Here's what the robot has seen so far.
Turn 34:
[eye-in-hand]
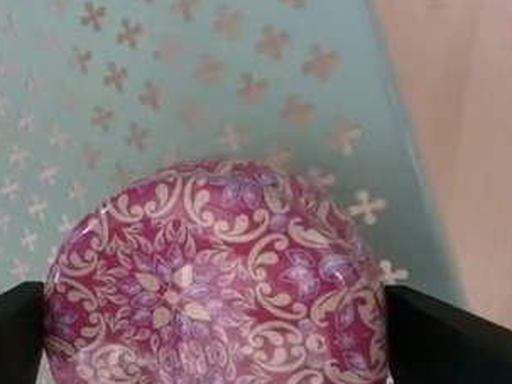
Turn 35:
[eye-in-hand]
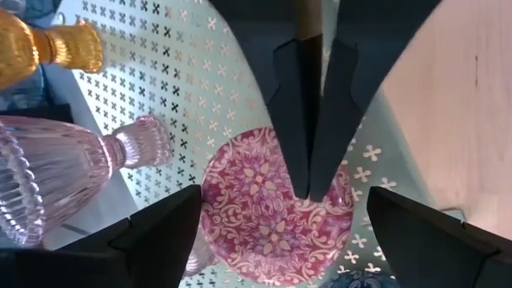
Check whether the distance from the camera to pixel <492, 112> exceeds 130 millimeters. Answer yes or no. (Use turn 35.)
yes
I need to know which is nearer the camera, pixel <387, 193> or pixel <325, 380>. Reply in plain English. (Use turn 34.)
Pixel <325, 380> is closer to the camera.
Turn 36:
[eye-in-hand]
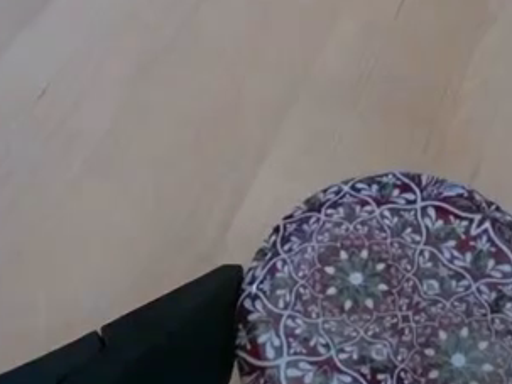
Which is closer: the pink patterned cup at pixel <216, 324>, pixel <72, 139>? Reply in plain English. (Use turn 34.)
Looks like the pink patterned cup at pixel <216, 324>.
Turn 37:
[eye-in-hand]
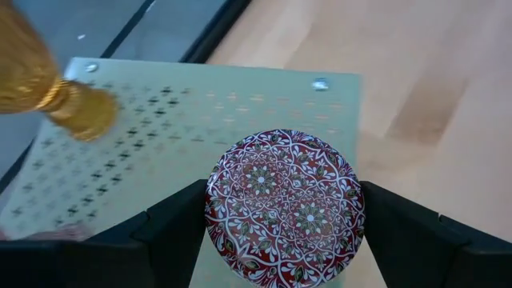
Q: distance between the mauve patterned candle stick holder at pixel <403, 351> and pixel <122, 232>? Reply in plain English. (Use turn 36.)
About 92 millimeters.
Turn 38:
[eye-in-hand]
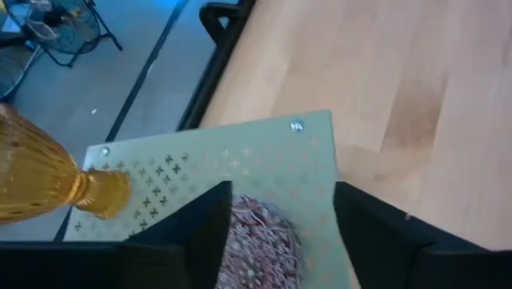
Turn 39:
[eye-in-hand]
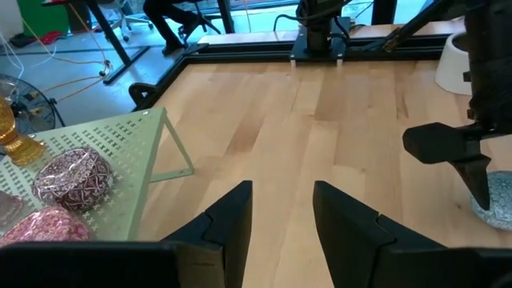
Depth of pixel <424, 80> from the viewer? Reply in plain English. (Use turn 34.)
I'd estimate 251 millimeters.
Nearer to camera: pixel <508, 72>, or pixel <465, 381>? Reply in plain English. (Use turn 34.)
The closer one is pixel <465, 381>.
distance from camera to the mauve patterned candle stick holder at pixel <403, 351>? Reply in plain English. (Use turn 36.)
The depth is 92 millimeters.
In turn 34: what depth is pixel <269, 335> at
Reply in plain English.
Close to 96 millimeters.
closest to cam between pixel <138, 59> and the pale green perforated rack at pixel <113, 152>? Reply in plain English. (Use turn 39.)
That's the pale green perforated rack at pixel <113, 152>.
